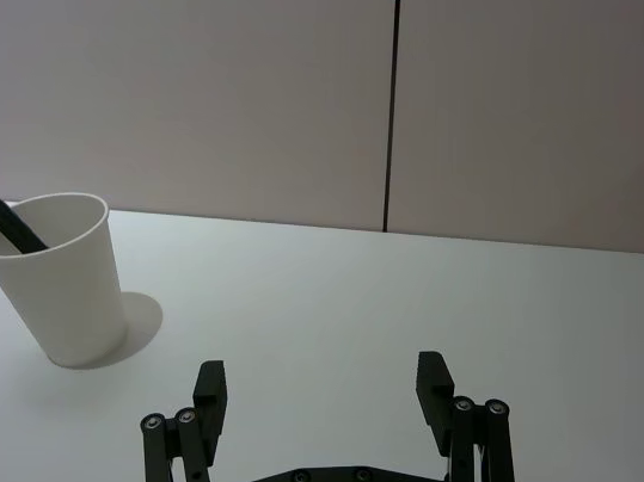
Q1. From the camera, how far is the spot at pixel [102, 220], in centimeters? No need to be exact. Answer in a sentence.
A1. The distance from the camera to the spot at pixel [102, 220] is 32 centimeters.

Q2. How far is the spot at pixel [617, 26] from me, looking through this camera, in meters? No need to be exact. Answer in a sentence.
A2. The spot at pixel [617, 26] sits 0.37 meters from the camera.

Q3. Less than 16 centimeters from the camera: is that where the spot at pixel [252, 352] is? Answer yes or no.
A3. No.

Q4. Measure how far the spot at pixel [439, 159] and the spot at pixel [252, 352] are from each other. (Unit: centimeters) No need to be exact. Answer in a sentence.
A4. Taking depth into account, the spot at pixel [439, 159] and the spot at pixel [252, 352] are 25 centimeters apart.

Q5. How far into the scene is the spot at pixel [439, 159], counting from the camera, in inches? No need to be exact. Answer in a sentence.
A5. The camera is separated from the spot at pixel [439, 159] by 18 inches.

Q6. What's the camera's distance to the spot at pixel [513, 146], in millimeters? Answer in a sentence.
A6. The distance from the camera to the spot at pixel [513, 146] is 439 millimeters.

